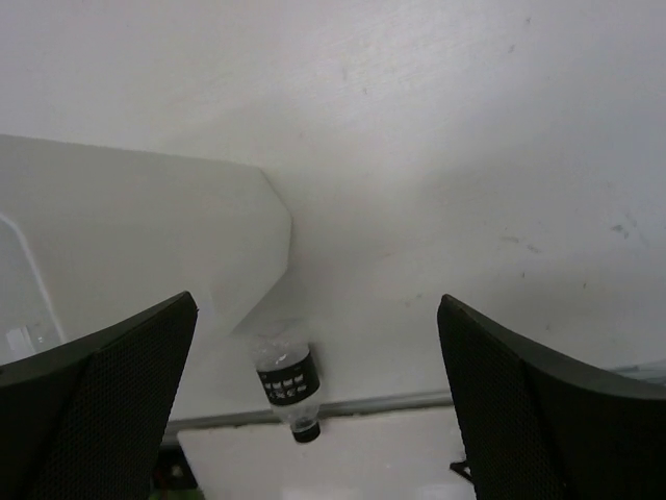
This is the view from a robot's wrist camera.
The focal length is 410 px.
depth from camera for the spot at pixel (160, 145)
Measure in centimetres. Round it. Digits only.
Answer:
46
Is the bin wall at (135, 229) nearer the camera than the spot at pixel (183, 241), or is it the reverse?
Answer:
bin wall at (135, 229)
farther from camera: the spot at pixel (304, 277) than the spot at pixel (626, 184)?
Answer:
yes
